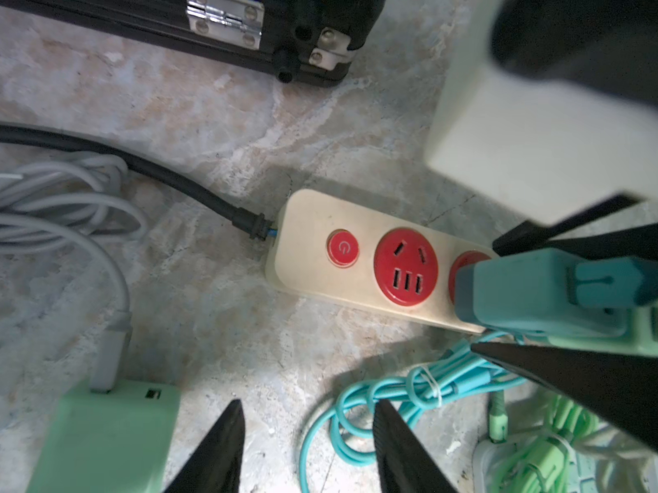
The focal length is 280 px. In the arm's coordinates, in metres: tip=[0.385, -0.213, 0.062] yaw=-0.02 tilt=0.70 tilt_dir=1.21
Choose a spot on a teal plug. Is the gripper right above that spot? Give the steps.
Teal plug: pixel (517, 294)
Spot straight below the gripper: (281, 371)
Error right in the picture ≈ 0.083 m
Error up in the picture ≈ 0.036 m
Picture right, in the arm's axes = (cos(yaw), sin(yaw)) = (cos(-0.02), sin(-0.02)) = (1.000, -0.020)
Picture up, in the arm's axes = (-sin(yaw), cos(yaw)) = (0.020, 1.000)
Move = error right × picture right + error up × picture up = 0.083 × (1.000, -0.020) + 0.036 × (0.020, 1.000) = (0.084, 0.034) m
New position = tip + move = (0.385, -0.213) + (0.084, 0.034) = (0.469, -0.179) m
Distance to move = √(0.084² + 0.034²) = 0.091 m
Lined up (within 0.02 m)? 0.091 ≥ 0.02, so no
